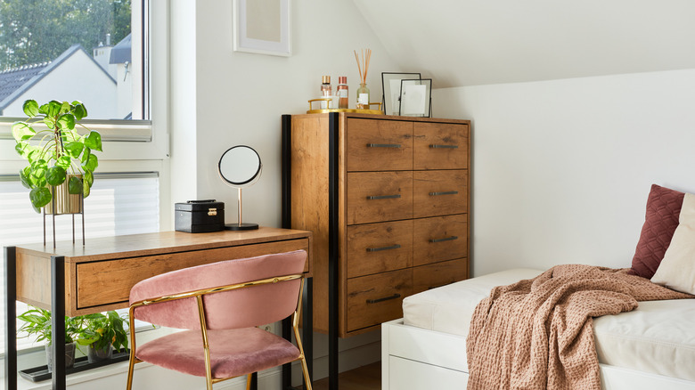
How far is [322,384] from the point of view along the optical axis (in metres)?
3.28

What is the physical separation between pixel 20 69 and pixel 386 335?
1.78 meters

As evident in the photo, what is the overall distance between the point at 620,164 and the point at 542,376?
1.35m

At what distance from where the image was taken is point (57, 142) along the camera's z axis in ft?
7.51

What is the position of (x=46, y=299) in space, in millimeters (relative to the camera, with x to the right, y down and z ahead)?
(-946, 329, 2098)

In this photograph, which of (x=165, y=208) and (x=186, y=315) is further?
(x=165, y=208)

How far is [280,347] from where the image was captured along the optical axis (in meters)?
2.30

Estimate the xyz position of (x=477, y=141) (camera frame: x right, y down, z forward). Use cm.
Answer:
(71, -30, 366)

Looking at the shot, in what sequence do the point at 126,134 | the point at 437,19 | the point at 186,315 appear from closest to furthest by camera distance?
1. the point at 186,315
2. the point at 126,134
3. the point at 437,19

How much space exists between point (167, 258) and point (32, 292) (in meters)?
0.44

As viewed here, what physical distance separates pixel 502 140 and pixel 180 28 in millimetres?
1731

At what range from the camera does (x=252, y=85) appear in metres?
3.05

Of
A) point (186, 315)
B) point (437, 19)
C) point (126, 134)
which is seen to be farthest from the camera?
point (437, 19)

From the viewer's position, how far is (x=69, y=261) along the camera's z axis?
203 cm

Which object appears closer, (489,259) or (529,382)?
(529,382)

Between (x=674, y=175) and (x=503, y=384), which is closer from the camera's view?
(x=503, y=384)

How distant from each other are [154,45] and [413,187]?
136 centimetres

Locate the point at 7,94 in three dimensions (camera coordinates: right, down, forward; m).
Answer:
(-1.28, -0.38, 2.51)

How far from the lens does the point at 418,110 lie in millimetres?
3406

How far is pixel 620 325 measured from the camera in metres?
2.20

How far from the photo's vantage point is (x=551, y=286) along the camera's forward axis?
248 cm

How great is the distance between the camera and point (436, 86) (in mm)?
3803

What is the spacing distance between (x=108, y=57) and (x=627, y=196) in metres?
2.40
